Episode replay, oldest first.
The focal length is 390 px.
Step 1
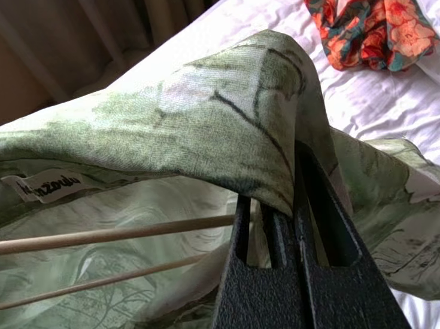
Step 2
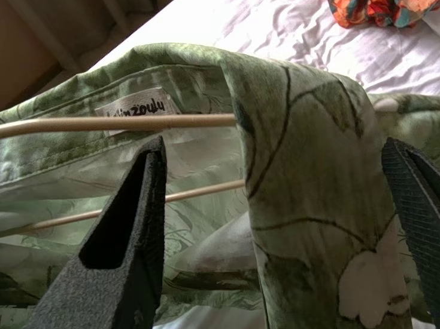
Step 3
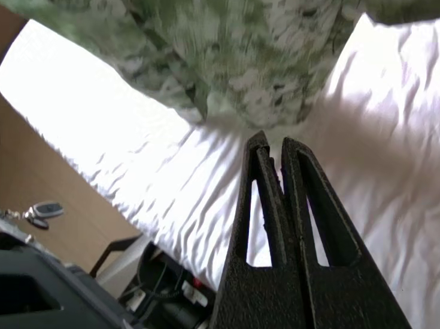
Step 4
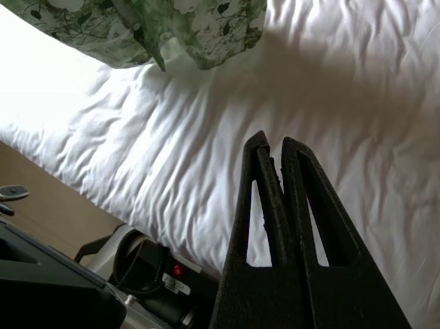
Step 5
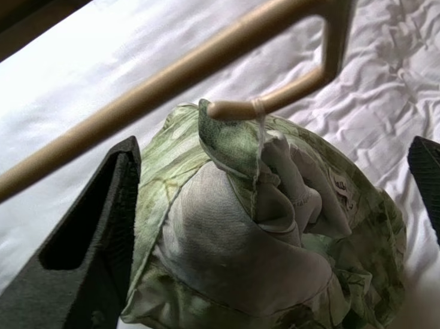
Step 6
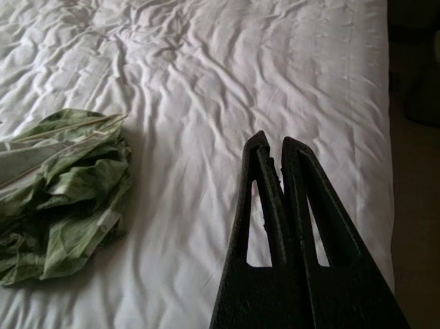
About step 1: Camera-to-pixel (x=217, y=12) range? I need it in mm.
1077 millimeters
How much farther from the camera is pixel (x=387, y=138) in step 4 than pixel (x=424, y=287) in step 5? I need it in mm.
123 millimeters
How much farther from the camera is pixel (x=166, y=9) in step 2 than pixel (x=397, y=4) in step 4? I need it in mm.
362 millimeters
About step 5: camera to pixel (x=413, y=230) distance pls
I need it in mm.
549 millimeters
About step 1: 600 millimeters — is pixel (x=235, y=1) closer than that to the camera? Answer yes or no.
no
